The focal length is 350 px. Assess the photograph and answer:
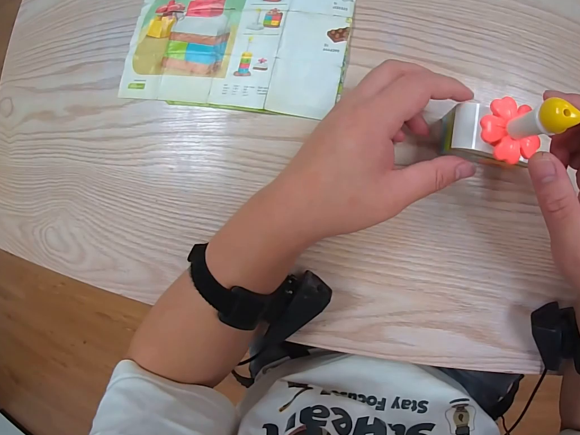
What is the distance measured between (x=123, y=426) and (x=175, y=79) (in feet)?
1.029

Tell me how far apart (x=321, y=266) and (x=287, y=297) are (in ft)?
0.171

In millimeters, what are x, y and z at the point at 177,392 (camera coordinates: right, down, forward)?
(-94, 141, 248)

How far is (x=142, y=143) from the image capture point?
335mm

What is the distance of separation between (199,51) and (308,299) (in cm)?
25.1

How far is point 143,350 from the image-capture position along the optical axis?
10.81 inches

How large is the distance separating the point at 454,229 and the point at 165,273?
0.282m

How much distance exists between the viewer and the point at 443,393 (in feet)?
0.953

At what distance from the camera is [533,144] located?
0.561ft

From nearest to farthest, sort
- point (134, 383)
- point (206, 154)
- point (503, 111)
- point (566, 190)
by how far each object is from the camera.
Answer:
point (566, 190)
point (503, 111)
point (134, 383)
point (206, 154)

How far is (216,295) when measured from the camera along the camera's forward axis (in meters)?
0.244

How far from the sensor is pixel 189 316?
26.4 cm

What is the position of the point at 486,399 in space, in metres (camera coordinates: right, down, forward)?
(0.270, 0.250, 0.374)

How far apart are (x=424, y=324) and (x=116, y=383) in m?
0.280

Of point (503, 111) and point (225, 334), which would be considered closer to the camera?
point (503, 111)

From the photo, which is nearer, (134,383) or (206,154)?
(134,383)

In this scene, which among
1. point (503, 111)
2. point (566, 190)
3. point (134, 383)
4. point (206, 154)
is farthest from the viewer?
point (206, 154)

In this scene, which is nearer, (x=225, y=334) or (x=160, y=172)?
(x=225, y=334)

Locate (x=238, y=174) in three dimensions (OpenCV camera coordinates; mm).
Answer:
(-46, -39, 313)

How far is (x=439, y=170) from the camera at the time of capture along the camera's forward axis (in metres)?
0.206

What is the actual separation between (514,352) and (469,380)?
0.146m

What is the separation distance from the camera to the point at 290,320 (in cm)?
27.7

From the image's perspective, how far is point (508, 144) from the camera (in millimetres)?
172
